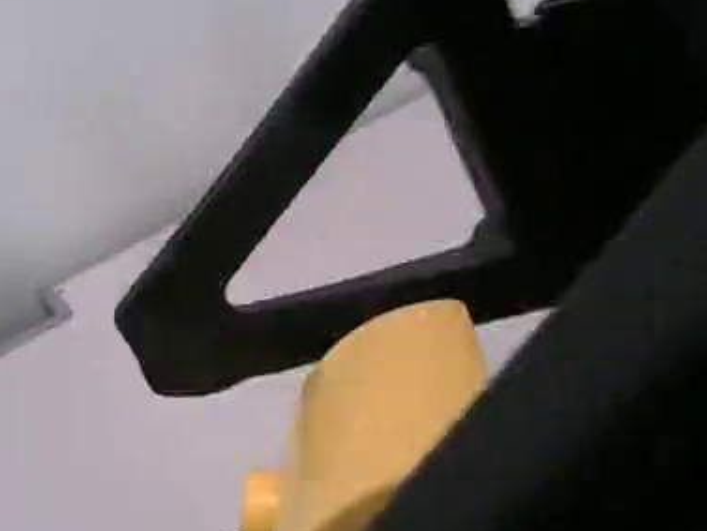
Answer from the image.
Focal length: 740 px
> distance camera the yellow block at 381,415
In m, please.
0.068 metres
> How far away from the viewer does the point at 19,132 sit in m?
0.399 metres
> distance from camera to the point at 332,329 in m?
0.111 metres
> Is the point at 4,32 set back farther from the camera than the point at 89,518?
yes
> Where along the depth axis is the point at 527,83, counting from the camera in m?
0.112 metres
> Please report the distance between the lens and the point at 66,55. In m, please.
0.399 metres
> So is the point at 289,346 further from the camera than 0.059 metres, would you say?
yes
> I'd like to know the distance between the yellow block at 381,415 and the point at 66,55. In m, please.
0.389 metres
